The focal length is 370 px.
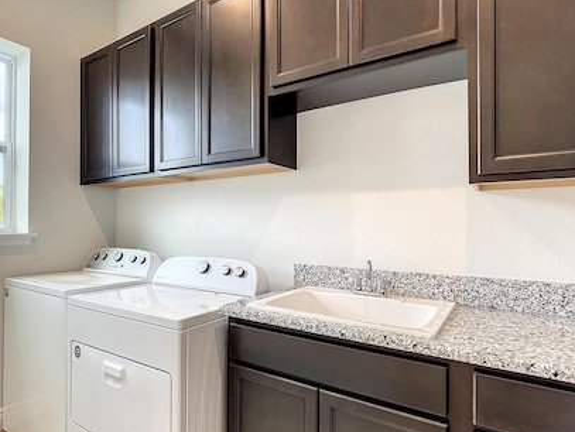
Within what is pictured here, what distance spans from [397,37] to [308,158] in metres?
0.70

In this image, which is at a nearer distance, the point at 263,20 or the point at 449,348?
the point at 449,348

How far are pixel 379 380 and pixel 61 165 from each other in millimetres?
2290

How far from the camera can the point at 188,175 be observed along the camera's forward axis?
2060 millimetres

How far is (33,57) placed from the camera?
213 cm

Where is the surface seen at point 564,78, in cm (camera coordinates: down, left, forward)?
(-39, -76, 120)

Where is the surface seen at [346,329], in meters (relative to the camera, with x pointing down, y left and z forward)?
(0.35, -0.17, 1.17)

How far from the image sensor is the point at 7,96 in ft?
7.00

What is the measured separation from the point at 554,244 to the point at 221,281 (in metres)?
1.34

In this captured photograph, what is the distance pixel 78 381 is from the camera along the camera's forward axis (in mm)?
1511

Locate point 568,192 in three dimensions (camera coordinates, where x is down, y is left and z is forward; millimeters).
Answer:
(-79, -954, 1483)

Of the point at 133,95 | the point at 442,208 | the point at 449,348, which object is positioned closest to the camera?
the point at 449,348

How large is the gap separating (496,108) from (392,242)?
0.68m

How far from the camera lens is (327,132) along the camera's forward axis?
6.23 feet

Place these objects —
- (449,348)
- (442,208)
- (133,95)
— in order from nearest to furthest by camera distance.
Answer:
1. (449,348)
2. (442,208)
3. (133,95)

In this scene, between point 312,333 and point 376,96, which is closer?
point 312,333

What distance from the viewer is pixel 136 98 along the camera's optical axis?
2.11 metres

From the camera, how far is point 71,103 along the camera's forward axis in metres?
2.37

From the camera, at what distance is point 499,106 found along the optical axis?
128 centimetres

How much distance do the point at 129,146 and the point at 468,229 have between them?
5.96 ft

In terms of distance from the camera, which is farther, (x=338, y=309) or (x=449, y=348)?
(x=338, y=309)

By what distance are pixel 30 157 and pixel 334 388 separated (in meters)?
2.18

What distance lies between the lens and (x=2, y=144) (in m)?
2.08
